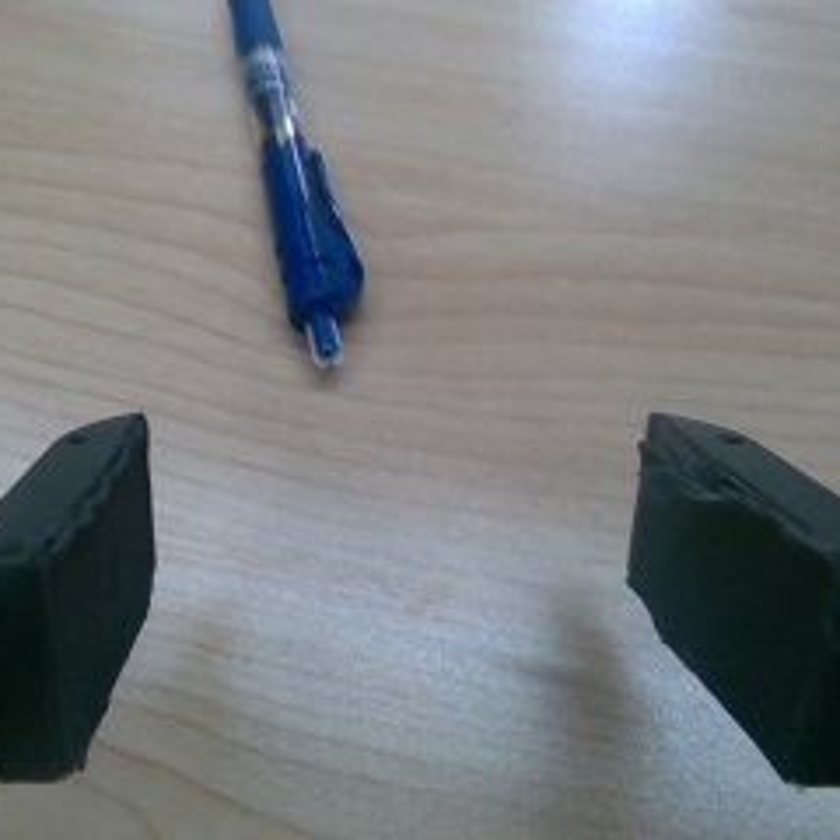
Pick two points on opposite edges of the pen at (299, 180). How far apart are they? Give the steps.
Real size ~ 1.3 cm
Opposite edges: (265, 188), (327, 175)
Size in the image = sqrt((327 - 265)**2 + (188 - 175)**2) = 63 px
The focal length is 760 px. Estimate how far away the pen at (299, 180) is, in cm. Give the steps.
Depth = focal length * real size / size in the image = 760 * 1.3 / 63 = 15.7 cm
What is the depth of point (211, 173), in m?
0.177
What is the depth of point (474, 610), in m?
0.119
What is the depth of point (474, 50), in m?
0.198
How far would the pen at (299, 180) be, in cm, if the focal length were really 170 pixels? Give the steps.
Depth = focal length * real size / size in the image = 170 * 1.3 / 63 = 3.5 cm
